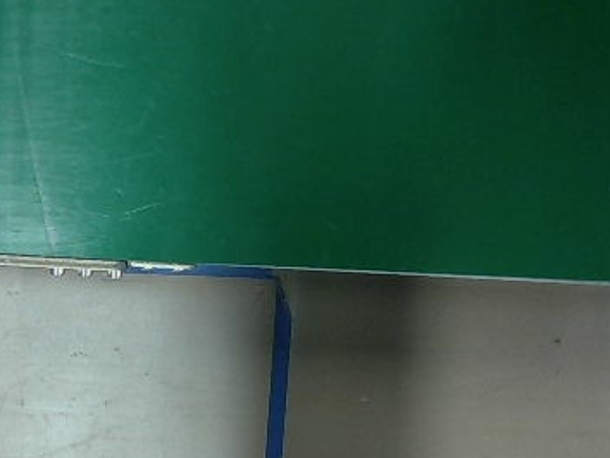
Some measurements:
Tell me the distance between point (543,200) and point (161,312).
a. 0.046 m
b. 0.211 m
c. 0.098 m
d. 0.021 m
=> b.
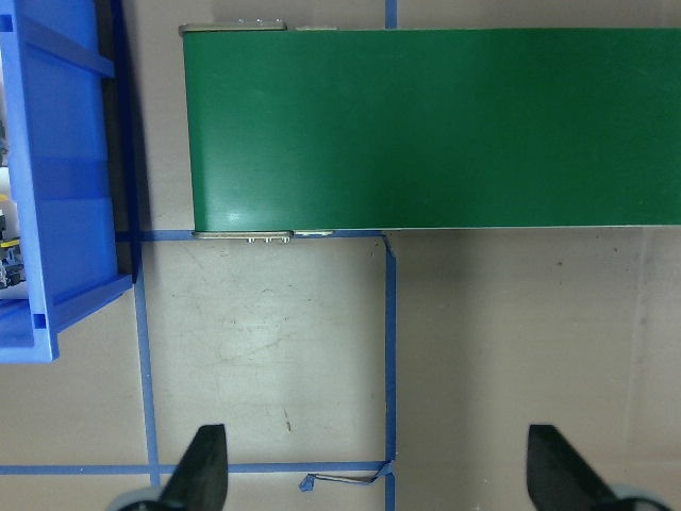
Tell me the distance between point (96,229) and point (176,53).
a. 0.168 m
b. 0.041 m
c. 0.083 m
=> a.
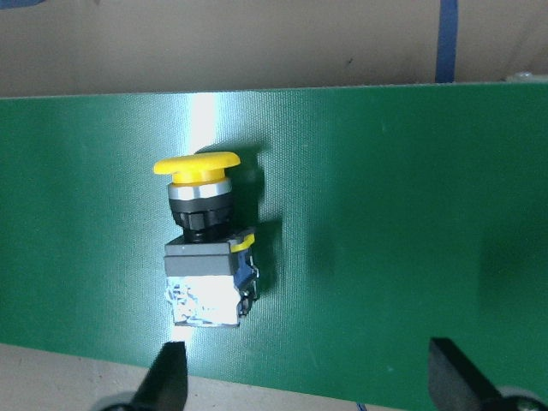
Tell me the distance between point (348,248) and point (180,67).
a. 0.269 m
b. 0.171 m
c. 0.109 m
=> b.
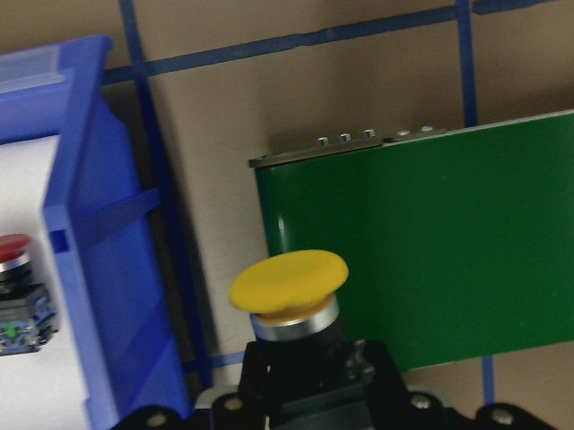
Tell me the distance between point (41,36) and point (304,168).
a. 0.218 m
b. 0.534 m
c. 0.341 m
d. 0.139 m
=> a.
